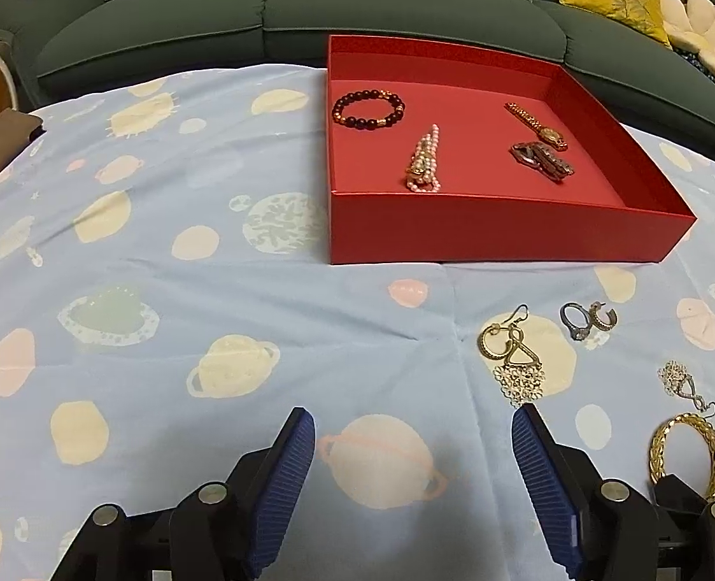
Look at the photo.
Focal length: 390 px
[request] Is the gold watch at <537, 126> or is the silver watch at <542, 161> the farther one from the camera?
[reply] The gold watch
[request] Is the green sofa at <413, 10> or is the spot at <660, 256> the farther one from the camera?
[reply] The green sofa at <413, 10>
[request] Is the spot at <634, 39> or is the spot at <436, 417> the farther one from the camera?
[reply] The spot at <634, 39>
[request] Is the spot at <248, 444> or is the spot at <513, 349> the farther one from the camera?
[reply] The spot at <513, 349>
[request] Is the spot at <240, 439> or is the spot at <346, 240> the farther one from the camera?
[reply] The spot at <346, 240>
[request] Report the point-to-point distance between the spot at <634, 39> and the spot at <660, 256>. Write numbers in words.
[reply] One hundred six centimetres
[request] Give an estimate of the distance between the silver watch at <542, 161> and the gold watch at <537, 126>. Write numbers in words.
[reply] Seven centimetres
